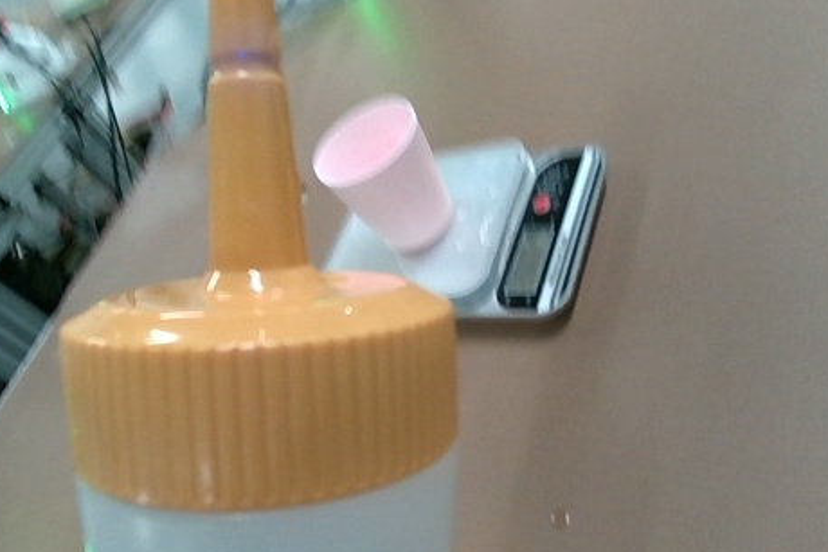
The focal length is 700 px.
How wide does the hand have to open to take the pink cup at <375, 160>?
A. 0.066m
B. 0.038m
A.
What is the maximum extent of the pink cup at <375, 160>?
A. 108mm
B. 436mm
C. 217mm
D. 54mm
A.
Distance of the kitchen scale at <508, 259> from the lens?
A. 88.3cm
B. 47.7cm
B.
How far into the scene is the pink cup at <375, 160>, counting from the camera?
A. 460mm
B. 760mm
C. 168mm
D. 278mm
A.
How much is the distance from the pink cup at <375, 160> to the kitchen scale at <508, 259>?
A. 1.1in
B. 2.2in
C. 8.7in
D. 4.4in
D.
